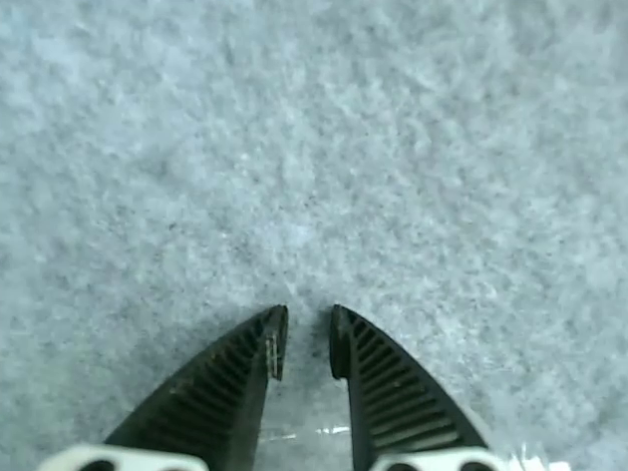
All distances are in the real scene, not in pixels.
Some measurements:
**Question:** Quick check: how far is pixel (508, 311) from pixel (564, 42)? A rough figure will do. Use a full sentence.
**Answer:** A straight line from pixel (508, 311) to pixel (564, 42) would be 7 centimeters long.

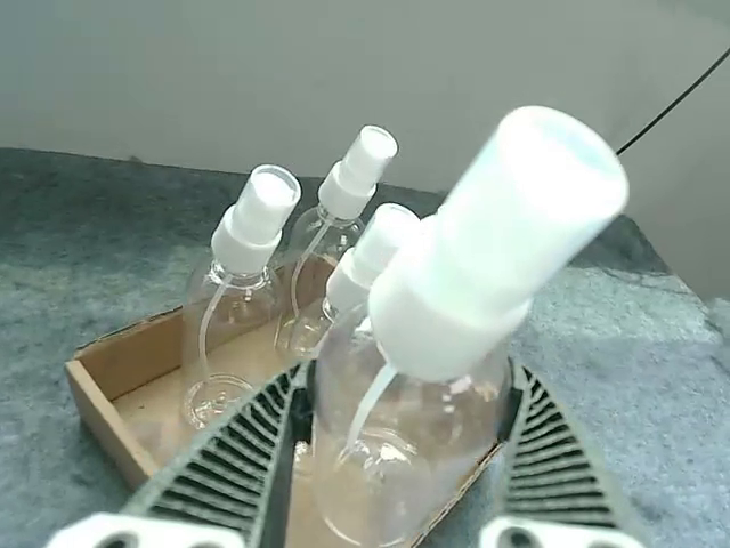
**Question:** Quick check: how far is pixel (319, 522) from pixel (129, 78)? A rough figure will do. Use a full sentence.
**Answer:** A straight line from pixel (319, 522) to pixel (129, 78) would be 33 centimeters long.

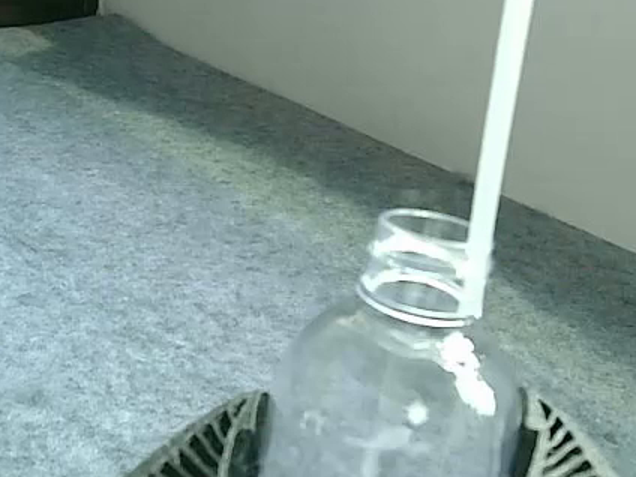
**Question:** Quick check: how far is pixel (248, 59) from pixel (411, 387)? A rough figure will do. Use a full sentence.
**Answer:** A straight line from pixel (248, 59) to pixel (411, 387) would be 55 centimeters long.

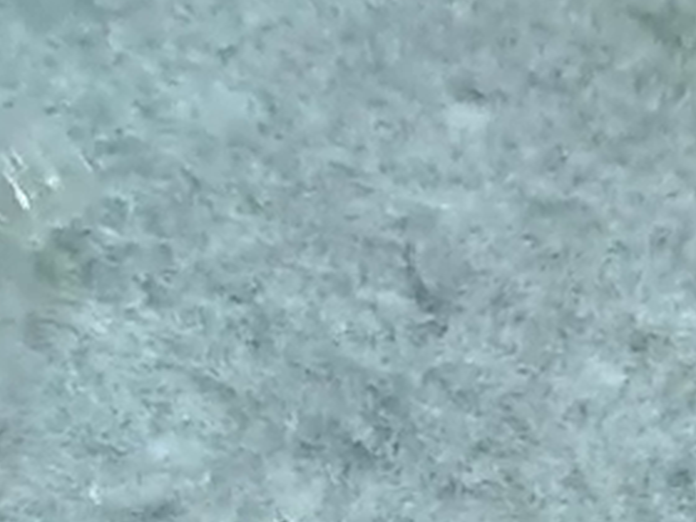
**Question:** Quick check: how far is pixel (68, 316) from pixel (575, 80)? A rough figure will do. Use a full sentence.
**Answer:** A straight line from pixel (68, 316) to pixel (575, 80) would be 9 centimeters long.

